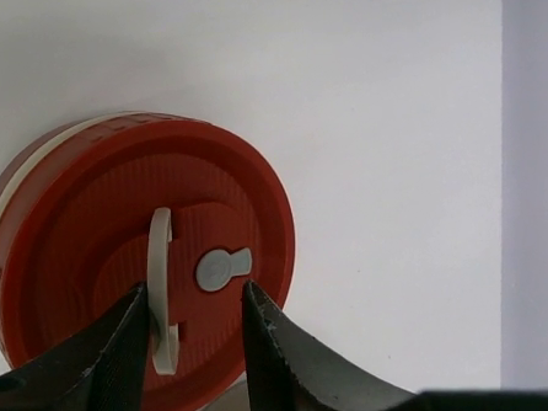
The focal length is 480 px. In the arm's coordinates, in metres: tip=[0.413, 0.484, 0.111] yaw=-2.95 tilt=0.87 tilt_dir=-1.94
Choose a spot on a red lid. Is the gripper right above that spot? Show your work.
Red lid: at (62, 246)
Spot straight below the gripper: (160, 272)
Error right in the image ~ -0.032 m
Error up in the image ~ 0.012 m
Image right, in the arm's axes = (cos(yaw), sin(yaw)) = (cos(-2.95), sin(-2.95)) = (-0.982, -0.190)
Image up, in the arm's axes = (-sin(yaw), cos(yaw)) = (0.190, -0.982)
Move = error right * image right + error up * image up = -0.032 * (-0.982, -0.190) + 0.012 * (0.190, -0.982) = (0.034, -0.006) m
New position = tip + move = (0.413, 0.484) + (0.034, -0.006) = (0.447, 0.478) m
Distance to move = sqrt(0.034**2 + (-0.006)**2) = 0.035 m
Lined up (within 0.02 m)? 0.035 >= 0.02, so no
